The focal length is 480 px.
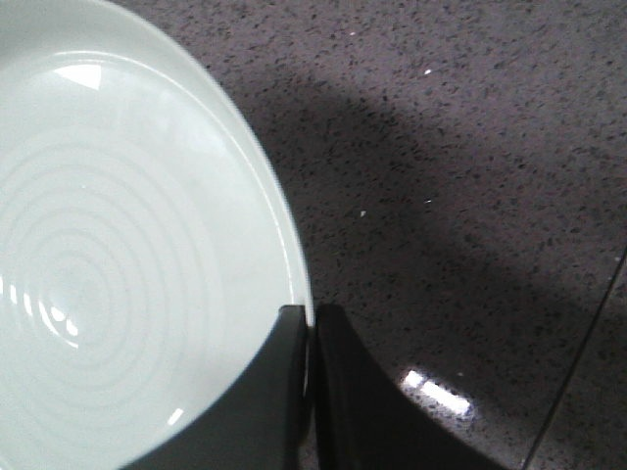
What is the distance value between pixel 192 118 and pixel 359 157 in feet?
0.403

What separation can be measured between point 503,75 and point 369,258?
0.346 ft

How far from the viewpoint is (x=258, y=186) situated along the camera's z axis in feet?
0.433

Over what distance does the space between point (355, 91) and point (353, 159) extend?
0.035 meters

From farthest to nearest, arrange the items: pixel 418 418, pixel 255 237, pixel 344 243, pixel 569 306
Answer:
1. pixel 344 243
2. pixel 569 306
3. pixel 255 237
4. pixel 418 418

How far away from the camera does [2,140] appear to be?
0.510 feet

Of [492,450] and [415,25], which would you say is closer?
[492,450]

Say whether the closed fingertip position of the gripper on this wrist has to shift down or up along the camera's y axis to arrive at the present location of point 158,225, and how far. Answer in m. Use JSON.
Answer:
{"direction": "up", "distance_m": 0.028}

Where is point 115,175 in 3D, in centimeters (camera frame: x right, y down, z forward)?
(-5.9, -1.3, 14.6)

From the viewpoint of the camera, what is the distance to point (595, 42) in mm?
215

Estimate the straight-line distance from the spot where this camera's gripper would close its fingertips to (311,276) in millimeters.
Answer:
125

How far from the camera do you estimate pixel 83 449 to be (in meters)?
0.149

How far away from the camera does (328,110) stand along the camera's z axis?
10.01 inches

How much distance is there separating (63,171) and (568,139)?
0.200 meters

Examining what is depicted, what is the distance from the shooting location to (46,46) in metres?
0.147

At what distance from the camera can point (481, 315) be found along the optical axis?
0.712ft

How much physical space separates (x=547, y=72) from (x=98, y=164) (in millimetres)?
191

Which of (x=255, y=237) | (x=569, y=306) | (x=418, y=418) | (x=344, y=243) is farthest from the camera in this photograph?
(x=344, y=243)

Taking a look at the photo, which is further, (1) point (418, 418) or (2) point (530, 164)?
(2) point (530, 164)

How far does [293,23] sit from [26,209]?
0.172 meters

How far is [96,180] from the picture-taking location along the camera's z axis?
0.484 feet

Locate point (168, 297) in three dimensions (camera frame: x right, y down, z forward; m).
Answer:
(-0.043, 0.023, 0.143)

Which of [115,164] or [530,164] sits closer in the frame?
[115,164]

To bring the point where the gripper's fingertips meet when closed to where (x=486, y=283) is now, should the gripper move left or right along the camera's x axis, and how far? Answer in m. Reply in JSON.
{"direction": "right", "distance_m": 0.077}

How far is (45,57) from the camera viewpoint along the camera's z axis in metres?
0.149

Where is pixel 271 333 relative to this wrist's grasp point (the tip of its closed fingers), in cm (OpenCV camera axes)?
(-0.9, -0.6, -2.1)

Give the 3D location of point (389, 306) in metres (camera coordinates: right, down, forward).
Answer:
(0.036, 0.042, 0.231)
